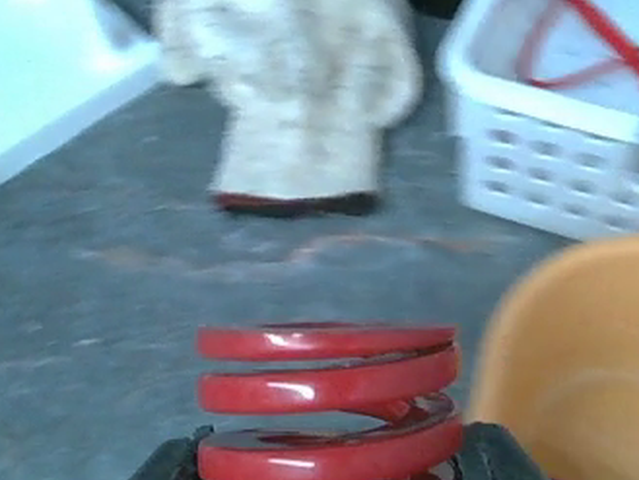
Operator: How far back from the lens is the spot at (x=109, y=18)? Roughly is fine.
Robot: ~35 cm.
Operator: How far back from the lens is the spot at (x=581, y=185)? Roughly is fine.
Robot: ~26 cm.
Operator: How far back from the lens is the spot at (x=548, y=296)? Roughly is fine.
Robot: ~22 cm.
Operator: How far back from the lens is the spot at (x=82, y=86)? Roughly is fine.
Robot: ~34 cm.
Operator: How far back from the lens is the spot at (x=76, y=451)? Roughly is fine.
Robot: ~27 cm.
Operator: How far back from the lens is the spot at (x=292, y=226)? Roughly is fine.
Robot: ~31 cm.
